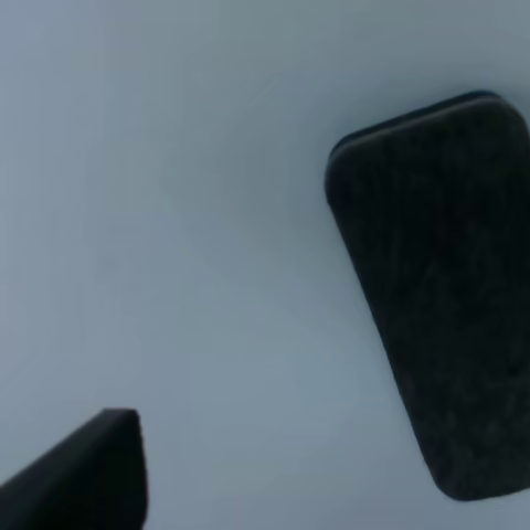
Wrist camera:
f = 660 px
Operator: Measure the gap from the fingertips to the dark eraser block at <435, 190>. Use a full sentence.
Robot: The straight-line distance between the gripper tips and the dark eraser block at <435, 190> is 0.074 m.
